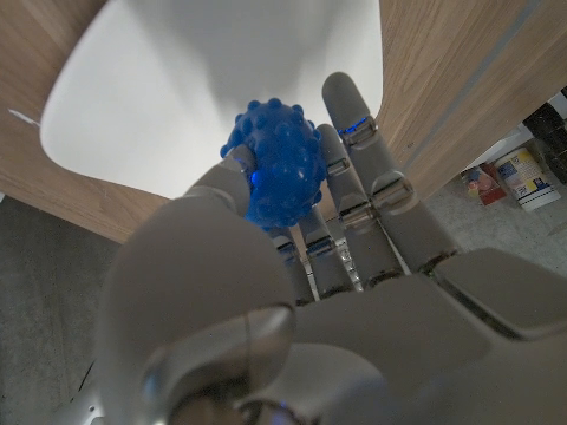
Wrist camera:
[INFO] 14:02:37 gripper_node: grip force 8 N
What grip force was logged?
8 N
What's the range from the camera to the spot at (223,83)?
0.170 m.
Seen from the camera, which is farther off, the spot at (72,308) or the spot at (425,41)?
The spot at (72,308).
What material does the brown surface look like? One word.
Wood
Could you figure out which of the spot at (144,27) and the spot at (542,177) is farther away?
The spot at (542,177).
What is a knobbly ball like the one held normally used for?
It is normally used for squeezing, massage or play.
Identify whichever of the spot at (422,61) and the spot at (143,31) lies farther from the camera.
The spot at (422,61).
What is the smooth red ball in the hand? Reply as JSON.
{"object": "ball", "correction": "It is blue and bumpy, not smooth and red."}
